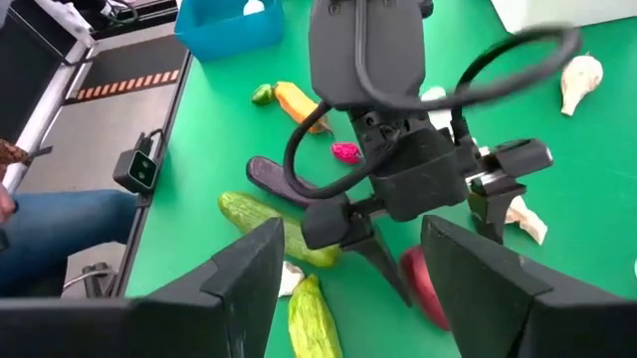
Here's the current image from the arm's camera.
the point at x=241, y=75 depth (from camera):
56.1 centimeters
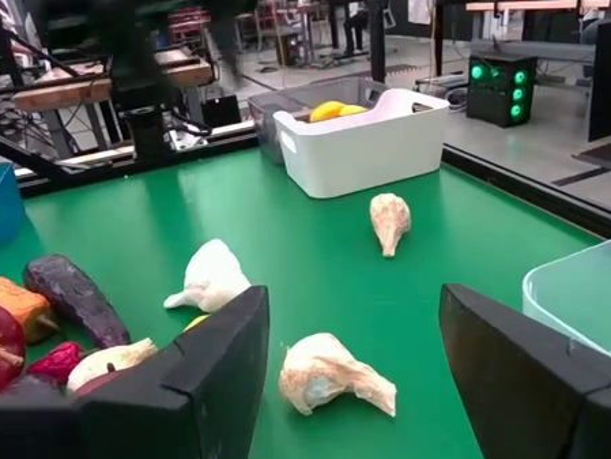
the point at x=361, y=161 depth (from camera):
51.8 centimeters
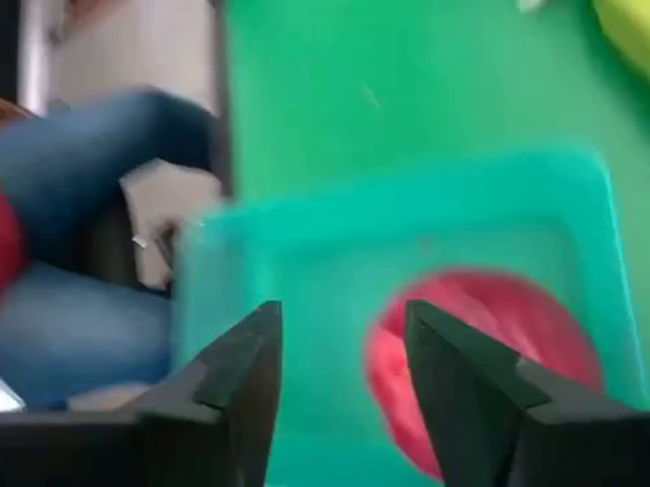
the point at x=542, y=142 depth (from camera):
22.0 centimeters
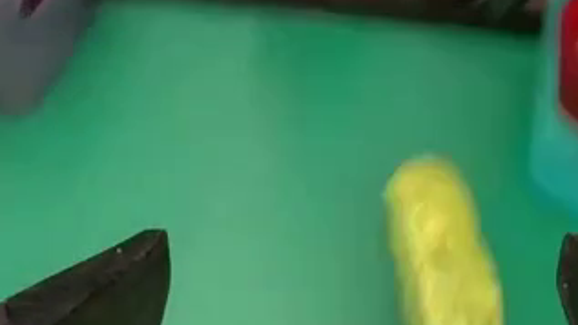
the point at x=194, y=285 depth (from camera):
30.1 centimeters
